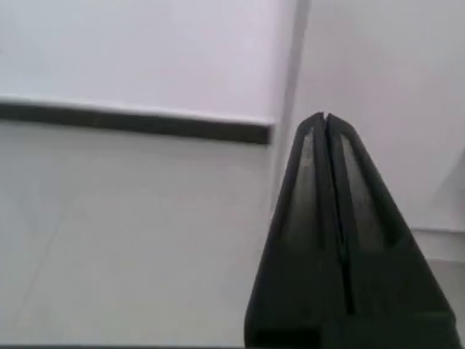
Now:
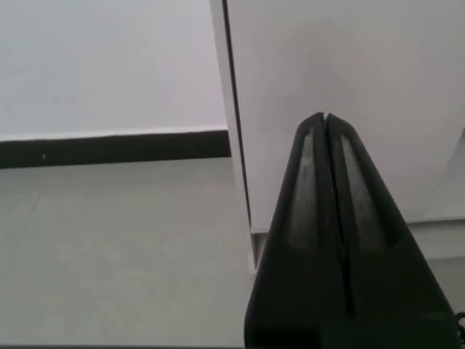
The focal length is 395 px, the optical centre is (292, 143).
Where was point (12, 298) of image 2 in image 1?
[68, 242]
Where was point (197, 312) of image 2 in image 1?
[213, 272]
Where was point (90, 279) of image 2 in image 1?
[130, 235]
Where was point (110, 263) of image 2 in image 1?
[147, 225]
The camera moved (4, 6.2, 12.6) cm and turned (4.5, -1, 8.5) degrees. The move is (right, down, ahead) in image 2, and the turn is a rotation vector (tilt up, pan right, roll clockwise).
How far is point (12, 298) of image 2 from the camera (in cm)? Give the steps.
In image 1: (68, 242)
Lens distortion: small
Without the rotation = (68, 242) rotated by (-4.5, 1, -8.5) degrees = (91, 307)
Disparity in x = 91 - 12 = 79 px
Pixels from centre = 91 - 292 = -201 px
Depth = (focal length × move right - pixels from centre × move ahead) / disparity = (395 × 4 - (-201) × 12.6) / 79 = (1580 - (-2532.6)) / 79 = 4112.6 / 79 = 52.1 cm
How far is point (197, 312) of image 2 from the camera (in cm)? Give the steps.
In image 1: (213, 272)
Lens distortion: small
Without the rotation = (213, 272) rotated by (-4.5, 1, -8.5) degrees = (241, 317)
Disparity in x = 241 - 197 = 44 px
Pixels from centre = 241 - 292 = -51 px
Depth = (focal length × move right - pixels from centre × move ahead) / disparity = (395 × 4 - (-51) × 12.6) / 44 = (1580 - (-642.6)) / 44 = 2222.6 / 44 = 50.5 cm
